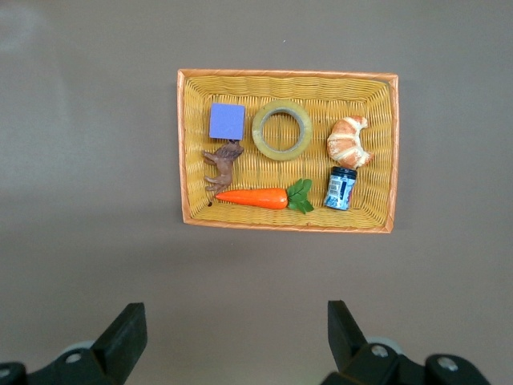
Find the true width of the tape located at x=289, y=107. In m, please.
Around 0.111 metres, I'd say.

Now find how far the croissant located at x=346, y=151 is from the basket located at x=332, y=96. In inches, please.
Roughly 4.5 inches.

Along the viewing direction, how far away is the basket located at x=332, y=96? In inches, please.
I'd say 23.4 inches.

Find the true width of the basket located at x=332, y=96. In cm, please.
That'd be about 39.3 centimetres.

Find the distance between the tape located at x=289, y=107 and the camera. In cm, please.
The tape located at x=289, y=107 sits about 56.9 centimetres away.

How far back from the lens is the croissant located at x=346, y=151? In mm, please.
About 571 millimetres from the camera.

